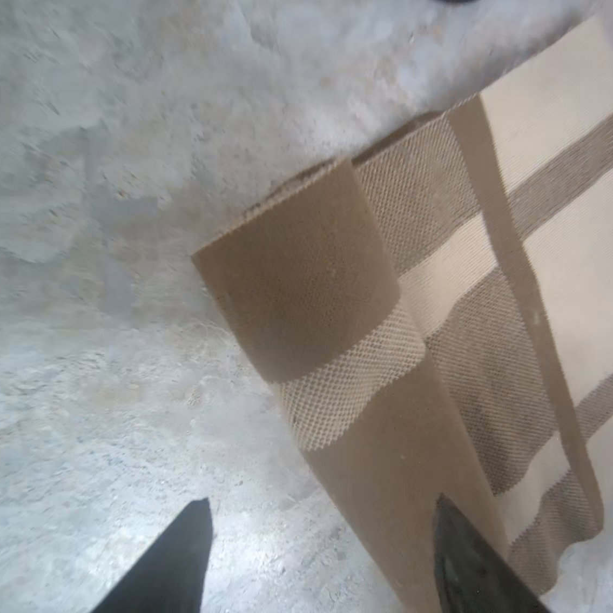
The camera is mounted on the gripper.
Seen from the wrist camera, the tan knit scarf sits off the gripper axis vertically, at 0.003 m up.
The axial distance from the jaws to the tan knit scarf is 0.112 m.
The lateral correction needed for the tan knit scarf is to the right.
